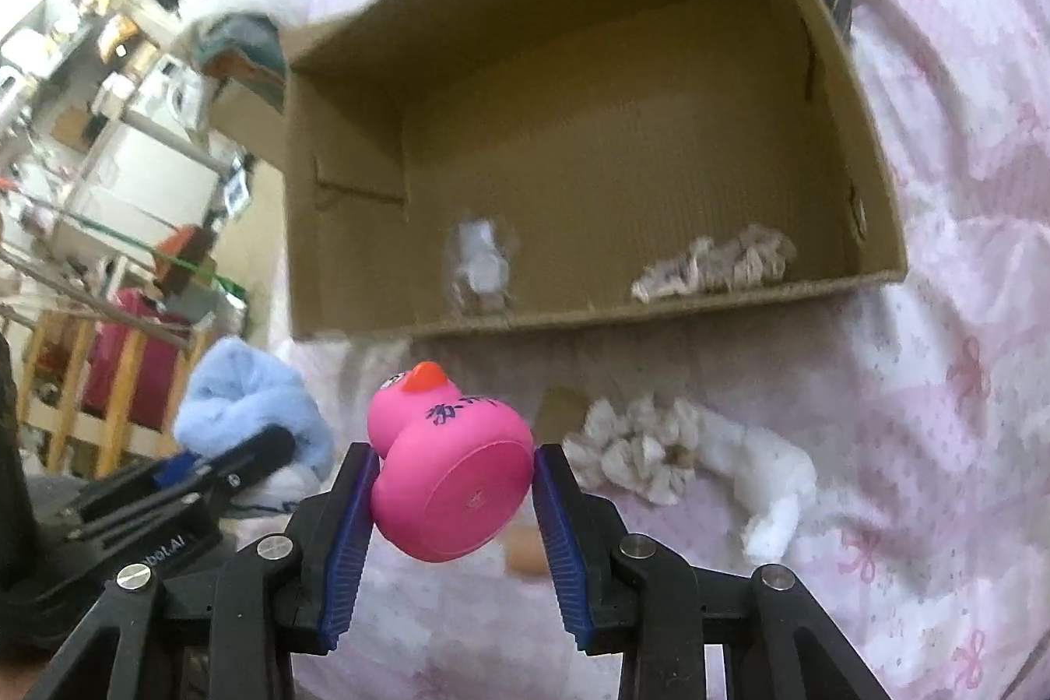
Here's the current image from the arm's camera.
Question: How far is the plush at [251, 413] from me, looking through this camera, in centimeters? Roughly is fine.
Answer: Roughly 20 centimeters.

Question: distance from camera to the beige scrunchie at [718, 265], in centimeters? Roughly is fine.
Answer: Looks like 19 centimeters.

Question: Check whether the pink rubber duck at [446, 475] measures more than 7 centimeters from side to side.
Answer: nope

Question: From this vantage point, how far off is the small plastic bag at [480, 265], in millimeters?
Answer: I'd say 289 millimeters.

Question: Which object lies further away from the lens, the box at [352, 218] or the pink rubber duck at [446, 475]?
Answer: I'd go with the box.

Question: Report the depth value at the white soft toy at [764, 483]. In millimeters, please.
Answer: I'd estimate 147 millimeters.

